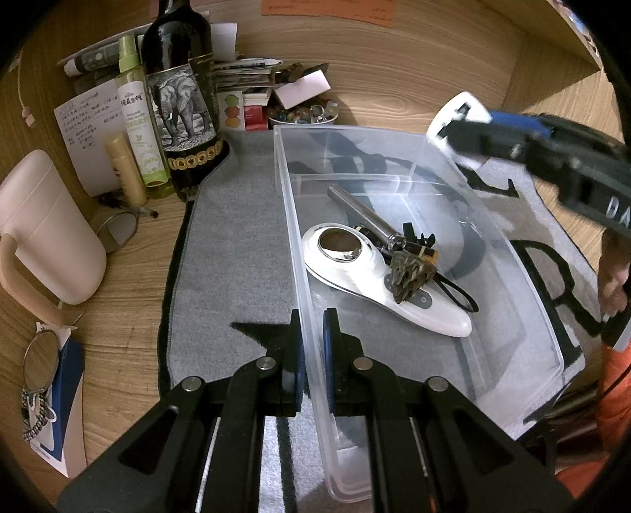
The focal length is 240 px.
**Question:** i need the depth for the grey mat at [233, 253]
(in m) Leave out the unit.
**Answer:** 0.205

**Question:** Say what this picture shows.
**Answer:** It shows a gripper reaching toward a clear plastic bin with a few objects in it, on a cloth-covered wooden desk with bottles, a mug and papers nearby.

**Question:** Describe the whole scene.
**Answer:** A clear plastic bin holding a white handheld device, a metal-handled tool and some small dark items sits on a grey cloth with black markings, on a wooden surface. Around it are a dark bottle with an elephant on its label, a green bottle, a pale pink mug and some papers. Black gripper jaws reach in from the bottom, and another dark gripper and part of a person appear on the right.

**Question:** Tell me the distance between the camera and the green spray bottle at [138, 118]. (in m) Leave out the unit.
**Answer:** 0.176

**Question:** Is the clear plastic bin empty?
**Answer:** No, there are several items inside it.

